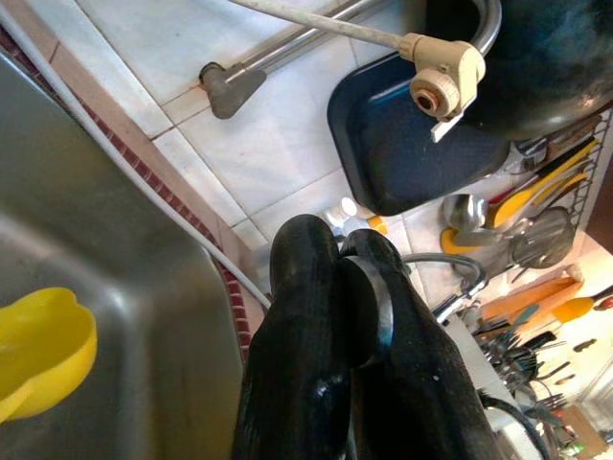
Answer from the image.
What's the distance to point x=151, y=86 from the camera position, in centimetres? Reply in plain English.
The distance from the camera to point x=151, y=86 is 43.4 cm.
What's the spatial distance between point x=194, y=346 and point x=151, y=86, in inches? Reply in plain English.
The distance from point x=194, y=346 to point x=151, y=86 is 12.0 in.
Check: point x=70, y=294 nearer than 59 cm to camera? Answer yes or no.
yes
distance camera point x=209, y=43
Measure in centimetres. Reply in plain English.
From the viewpoint of this photo, point x=209, y=43 is 41.8 cm away.
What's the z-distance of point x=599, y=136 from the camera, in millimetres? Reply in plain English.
Point x=599, y=136 is at a depth of 693 mm.
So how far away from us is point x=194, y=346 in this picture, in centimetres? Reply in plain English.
The distance between the lens and point x=194, y=346 is 46.2 cm.
